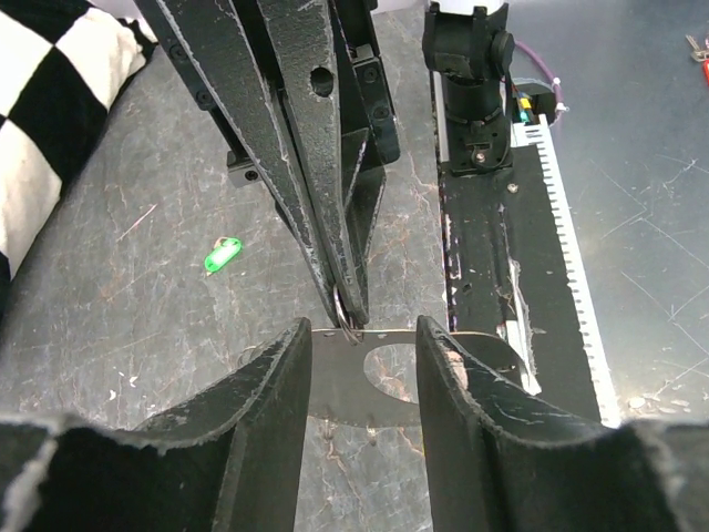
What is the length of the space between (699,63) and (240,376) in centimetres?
68.3

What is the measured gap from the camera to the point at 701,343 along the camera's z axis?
1.294 feet

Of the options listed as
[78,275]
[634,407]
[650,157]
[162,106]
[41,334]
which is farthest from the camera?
[162,106]

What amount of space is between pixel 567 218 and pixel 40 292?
62.5cm

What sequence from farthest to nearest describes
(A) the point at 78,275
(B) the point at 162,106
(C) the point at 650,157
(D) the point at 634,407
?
(B) the point at 162,106 > (A) the point at 78,275 > (C) the point at 650,157 > (D) the point at 634,407

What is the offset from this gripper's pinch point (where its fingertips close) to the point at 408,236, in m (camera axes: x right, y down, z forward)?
(0.056, -0.051, 0.371)

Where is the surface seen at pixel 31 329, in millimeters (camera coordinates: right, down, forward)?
(-381, 75, 571)

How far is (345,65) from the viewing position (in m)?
0.17

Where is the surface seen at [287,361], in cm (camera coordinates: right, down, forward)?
(-1.5, 2.1, 10.6)

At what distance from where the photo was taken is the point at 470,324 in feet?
1.49

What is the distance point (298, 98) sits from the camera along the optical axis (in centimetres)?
15.3

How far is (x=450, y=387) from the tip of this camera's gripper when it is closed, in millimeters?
62

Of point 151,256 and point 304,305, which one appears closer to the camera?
point 304,305

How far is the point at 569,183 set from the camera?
1.669ft

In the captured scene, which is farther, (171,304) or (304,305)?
(171,304)

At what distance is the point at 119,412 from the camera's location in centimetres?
48.7

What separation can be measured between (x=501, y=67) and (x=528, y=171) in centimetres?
11.5

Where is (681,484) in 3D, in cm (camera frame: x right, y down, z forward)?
(2.1, 1.4, 3.0)

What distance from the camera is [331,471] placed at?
0.41 metres

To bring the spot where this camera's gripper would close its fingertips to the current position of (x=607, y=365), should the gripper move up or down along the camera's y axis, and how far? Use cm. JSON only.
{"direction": "down", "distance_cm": 6.6}

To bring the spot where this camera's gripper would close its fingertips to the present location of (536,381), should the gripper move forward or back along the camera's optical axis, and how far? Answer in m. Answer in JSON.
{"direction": "forward", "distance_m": 0.260}

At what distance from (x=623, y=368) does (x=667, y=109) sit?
1.059 feet

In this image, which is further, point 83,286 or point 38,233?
point 38,233

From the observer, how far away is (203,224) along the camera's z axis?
59.9cm

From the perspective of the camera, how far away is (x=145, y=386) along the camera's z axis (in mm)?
497

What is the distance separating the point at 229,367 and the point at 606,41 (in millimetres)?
613

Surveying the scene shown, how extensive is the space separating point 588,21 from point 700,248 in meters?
0.37
